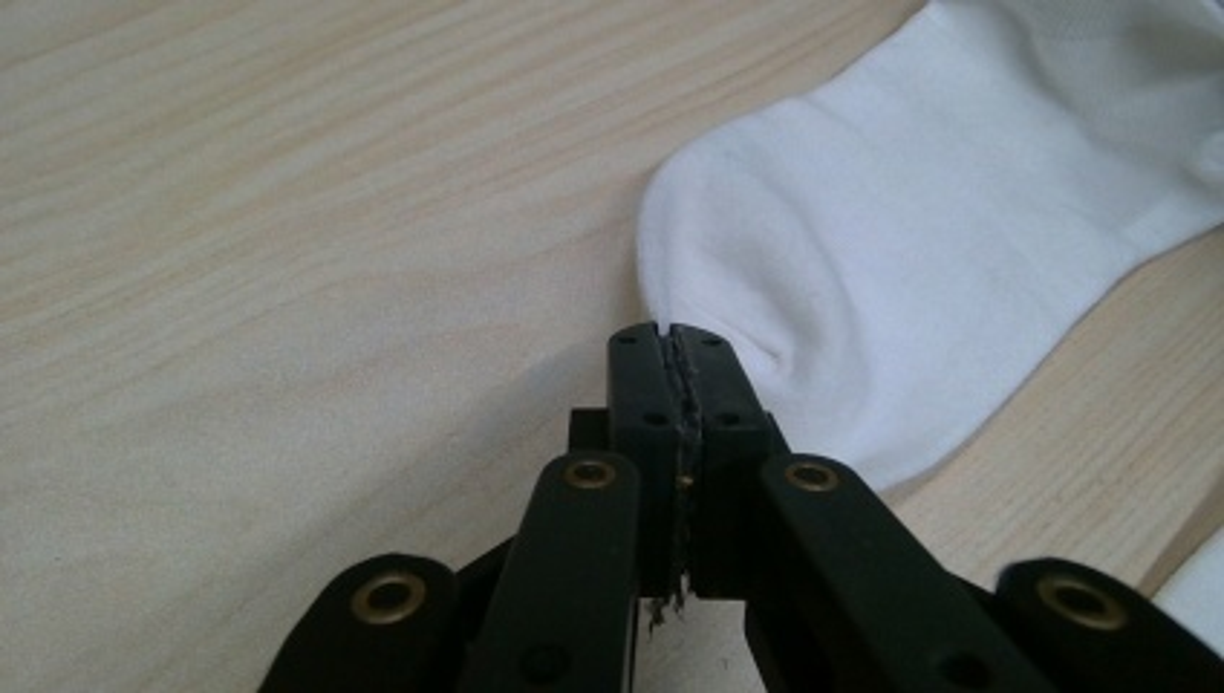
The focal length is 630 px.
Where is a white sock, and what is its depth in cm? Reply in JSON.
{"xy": [893, 226], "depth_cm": 14.4}
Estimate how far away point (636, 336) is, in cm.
9.4
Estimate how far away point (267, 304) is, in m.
0.12
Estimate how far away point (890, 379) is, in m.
0.13
